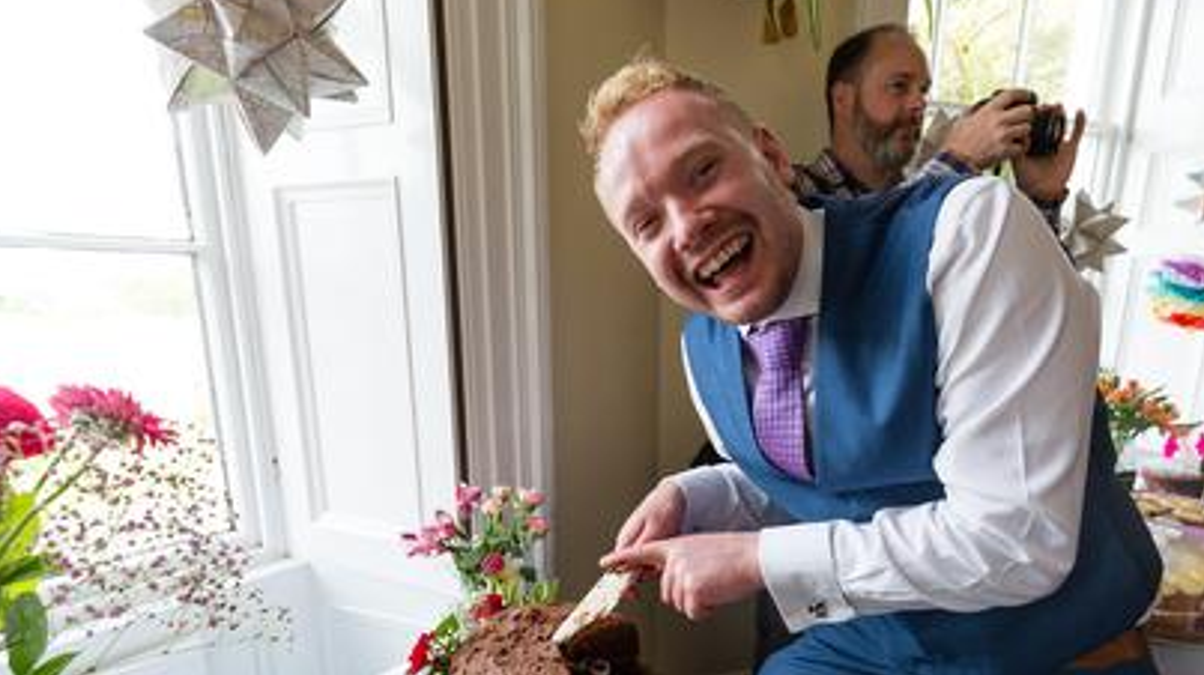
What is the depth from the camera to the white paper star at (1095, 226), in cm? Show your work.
Opposite edges: (1085, 191), (1085, 271)
Actual span across the view ≈ 21.4 cm
Apparent span = 271 - 191 = 80 px
Focal length ≈ 690 px
Depth = focal length × actual span / apparent span = 690 × 21.4 / 80 = 184.6 cm
